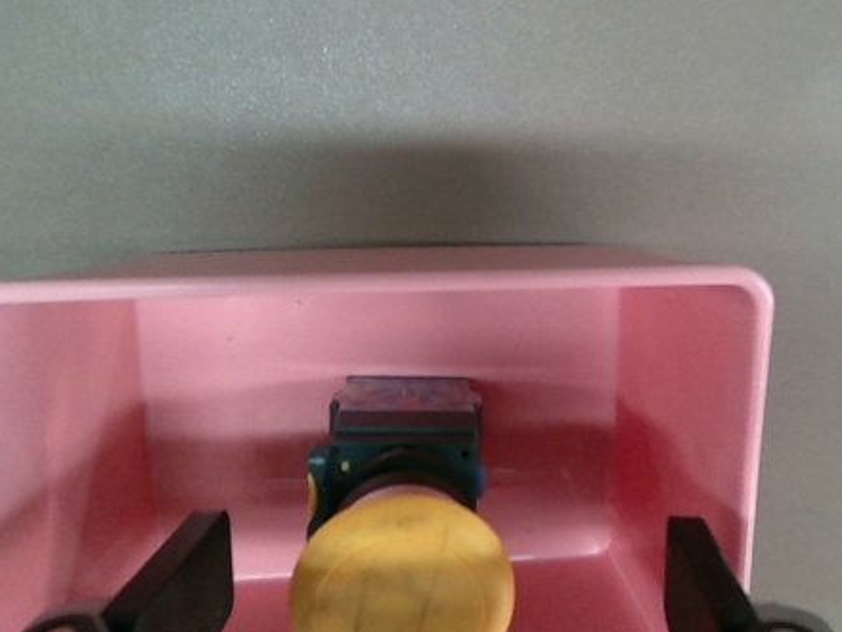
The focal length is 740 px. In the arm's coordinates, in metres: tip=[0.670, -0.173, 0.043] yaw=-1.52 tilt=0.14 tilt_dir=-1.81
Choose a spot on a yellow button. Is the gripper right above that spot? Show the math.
Yellow button: at (400, 592)
Where the gripper would land: (455, 535)
Gap right in the picture: about -0.011 m
Gap up in the picture: about 0.012 m, after correcting for the viewing angle (in raw pixels, the point is below the landing spot)
Picture right, in the arm's axes = (cos(yaw), sin(yaw)) = (cos(-1.52), sin(-1.52)) = (0.051, -0.999)
Picture up, in the arm's axes = (-sin(yaw), cos(yaw)) = (0.999, 0.051)
Move = gap right * picture right + gap up * picture up = -0.011 * (0.051, -0.999) + 0.012 * (0.999, 0.051) = (0.011, 0.012) m
Target = tip + move = (0.670, -0.173) + (0.011, 0.012) = (0.681, -0.161) m
Length of the move = sqrt(0.011^2 + 0.012^2) = 0.016 m
Lined up (within 0.02 m)? 0.016 < 0.02, so yes
